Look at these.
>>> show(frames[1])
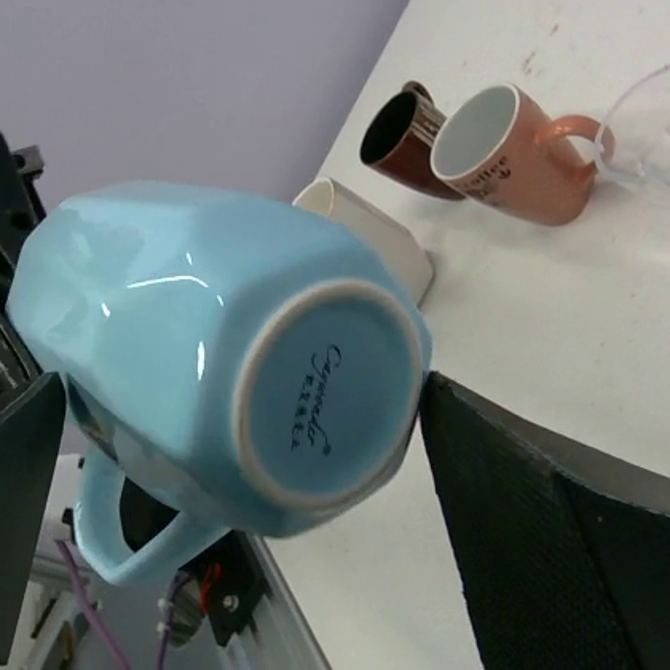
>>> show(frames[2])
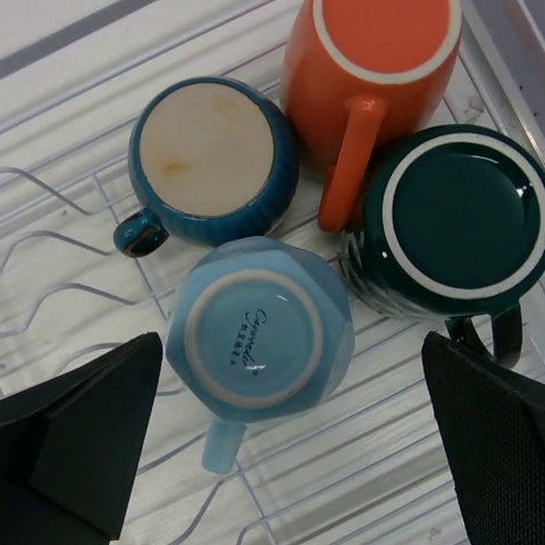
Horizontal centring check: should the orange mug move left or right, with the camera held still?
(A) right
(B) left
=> B
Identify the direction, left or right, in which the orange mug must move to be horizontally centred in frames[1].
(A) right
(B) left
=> B
